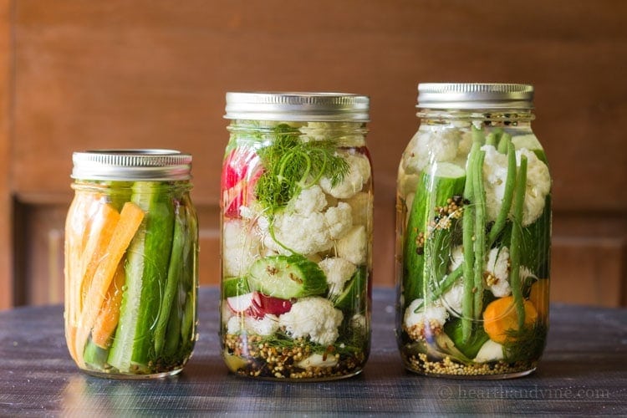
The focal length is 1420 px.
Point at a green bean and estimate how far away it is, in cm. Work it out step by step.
Position in the image: (468, 245)
Endpoints: (466, 340), (473, 126)
Size in the image = sqrt((473 - 466)**2 + (340 - 126)**2) = 214 px
Real size ~ 13.3 cm
Distance from the camera = focal length * real size / size in the image = 1420 * 13.3 / 214 = 88.3 cm
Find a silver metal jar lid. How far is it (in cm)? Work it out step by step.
Position in the image: (298, 107)
Endpoints: (227, 104), (368, 109)
Size in the image = sqrt((368 - 227)**2 + (109 - 104)**2) = 141 px
Real size ~ 8.7 cm
Distance from the camera = focal length * real size / size in the image = 1420 * 8.7 / 141 = 87.6 cm
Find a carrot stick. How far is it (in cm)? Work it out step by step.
Position in the image: (74, 262)
Endpoints: (71, 355), (79, 193)
Size in the image = sqrt((79 - 71)**2 + (355 - 193)**2) = 162 px
Real size ~ 10.2 cm
Distance from the camera = focal length * real size / size in the image = 1420 * 10.2 / 162 = 89.4 cm
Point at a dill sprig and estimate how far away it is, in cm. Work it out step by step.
Position in the image: (295, 166)
Endpoints: (256, 186), (335, 148)
Size in the image = sqrt((335 - 256)**2 + (186 - 148)**2) = 88 px
Real size ~ 5.4 cm
Distance from the camera = focal length * real size / size in the image = 1420 * 5.4 / 88 = 87.1 cm
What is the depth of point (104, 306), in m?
0.879
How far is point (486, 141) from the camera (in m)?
0.890
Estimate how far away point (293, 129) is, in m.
0.879
